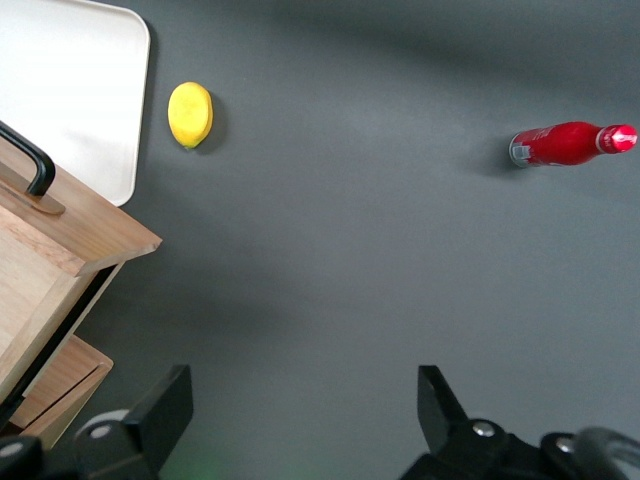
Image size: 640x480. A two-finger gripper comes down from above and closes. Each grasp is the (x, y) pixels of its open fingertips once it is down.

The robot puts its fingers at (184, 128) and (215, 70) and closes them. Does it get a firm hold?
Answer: No

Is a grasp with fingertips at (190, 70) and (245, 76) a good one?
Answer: No

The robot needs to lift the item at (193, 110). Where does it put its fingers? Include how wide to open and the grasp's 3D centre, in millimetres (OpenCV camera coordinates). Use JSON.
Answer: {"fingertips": [[166, 118], [224, 115]], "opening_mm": 81, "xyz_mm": [-180, -171, 533]}

